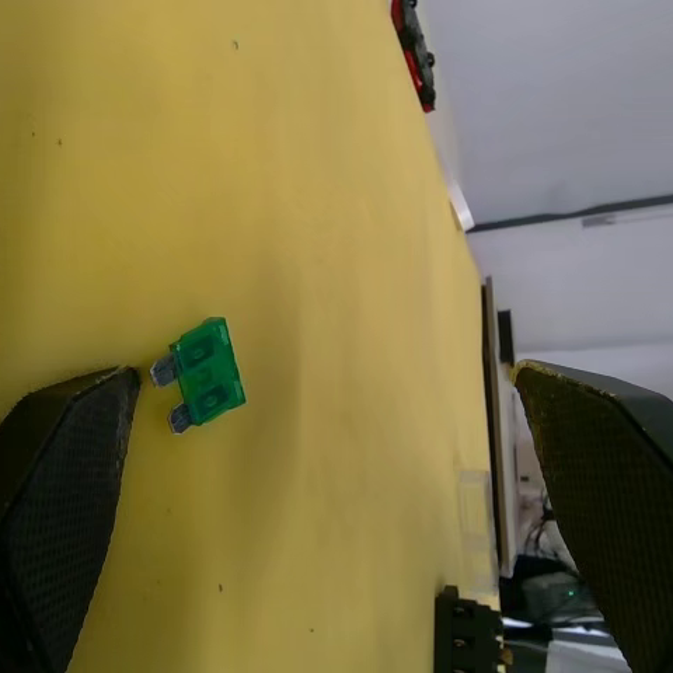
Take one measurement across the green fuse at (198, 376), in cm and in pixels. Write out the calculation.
Actual size: about 1.7 cm
Edge pixels: (182, 335), (215, 417)
Size in pixels = sqrt((215 - 182)^2 + (417 - 335)^2) = 88 px
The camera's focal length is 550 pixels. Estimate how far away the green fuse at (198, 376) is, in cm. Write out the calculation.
Distance from the camera = focal length * actual size / size in pixels = 550 * 1.7 / 88 = 10.6 cm
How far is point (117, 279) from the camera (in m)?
0.103
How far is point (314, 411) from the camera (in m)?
0.175
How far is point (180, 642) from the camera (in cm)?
10.3
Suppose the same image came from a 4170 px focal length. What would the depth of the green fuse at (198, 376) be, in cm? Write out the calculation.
Distance from the camera = focal length * actual size / size in pixels = 4170 * 1.7 / 88 = 80.6 cm
